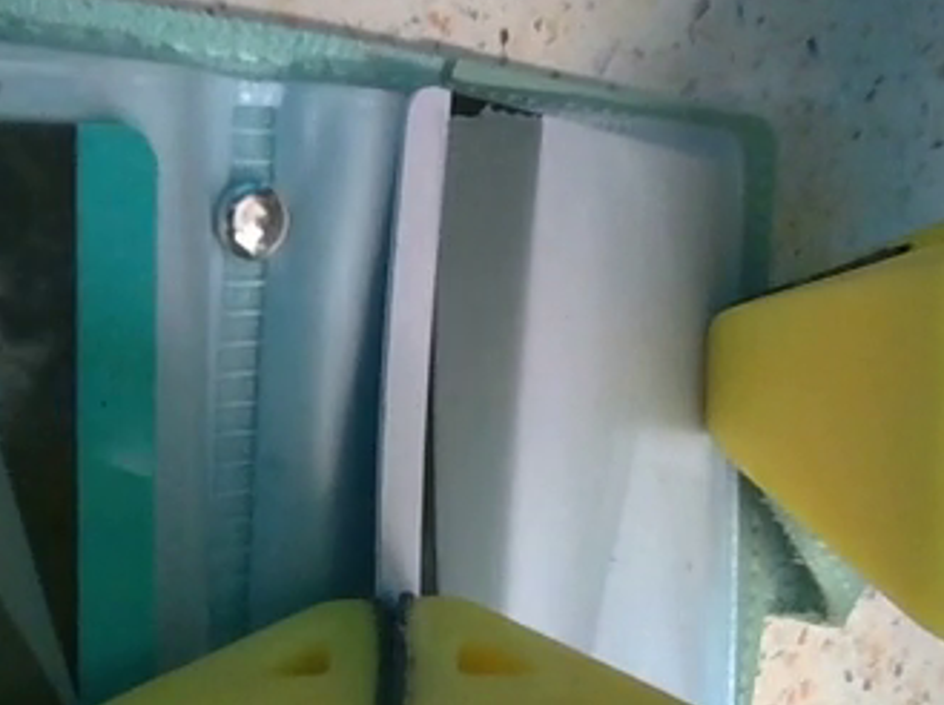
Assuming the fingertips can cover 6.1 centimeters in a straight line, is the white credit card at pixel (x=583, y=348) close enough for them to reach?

Yes

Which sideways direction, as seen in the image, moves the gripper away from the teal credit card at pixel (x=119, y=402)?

Right

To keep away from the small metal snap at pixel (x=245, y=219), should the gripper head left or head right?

Right

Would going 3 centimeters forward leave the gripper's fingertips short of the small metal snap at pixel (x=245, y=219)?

No

